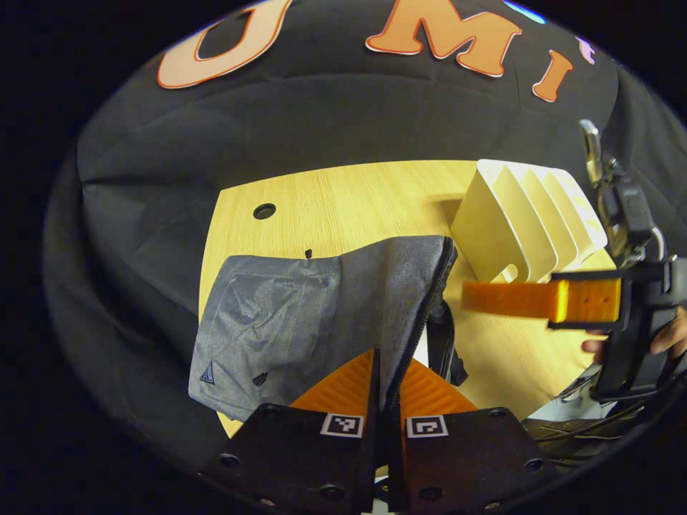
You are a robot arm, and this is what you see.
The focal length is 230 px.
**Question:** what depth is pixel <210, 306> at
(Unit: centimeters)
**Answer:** 34.1 cm

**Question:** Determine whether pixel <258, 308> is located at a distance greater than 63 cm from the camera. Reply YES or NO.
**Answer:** NO

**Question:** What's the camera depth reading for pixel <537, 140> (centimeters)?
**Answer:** 44.5 cm

